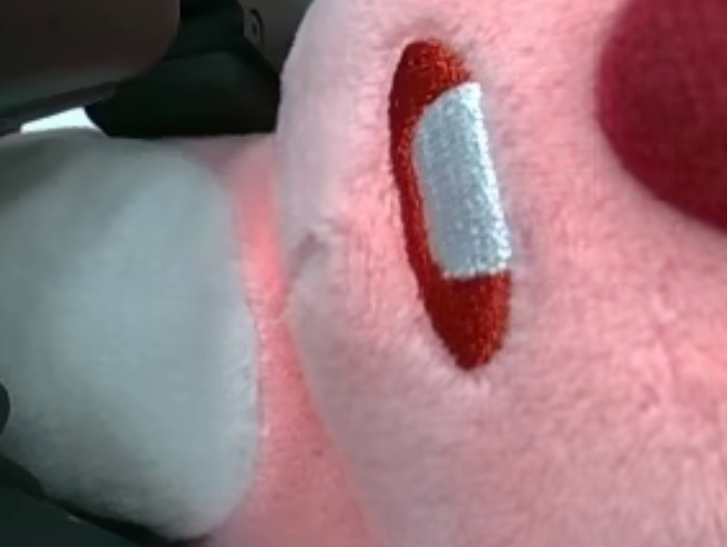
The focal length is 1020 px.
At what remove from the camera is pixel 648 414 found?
7.3 cm

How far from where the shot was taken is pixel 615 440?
7.4cm

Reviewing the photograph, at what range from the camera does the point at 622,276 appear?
0.246 feet

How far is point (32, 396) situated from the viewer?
91mm

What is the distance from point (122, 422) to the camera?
9.1cm

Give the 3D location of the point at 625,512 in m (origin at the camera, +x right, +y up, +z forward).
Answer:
(0.018, -0.017, 0.075)

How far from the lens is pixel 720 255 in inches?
2.90

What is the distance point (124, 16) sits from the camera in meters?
0.084

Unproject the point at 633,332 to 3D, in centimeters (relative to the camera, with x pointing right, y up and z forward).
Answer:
(1.8, -0.4, 7.4)

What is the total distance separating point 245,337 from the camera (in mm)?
91

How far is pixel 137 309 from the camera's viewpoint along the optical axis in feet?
0.301

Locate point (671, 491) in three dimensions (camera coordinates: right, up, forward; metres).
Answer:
(0.021, -0.015, 0.073)

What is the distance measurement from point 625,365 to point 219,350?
0.035m

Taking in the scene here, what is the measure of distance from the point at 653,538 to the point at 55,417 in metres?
0.052
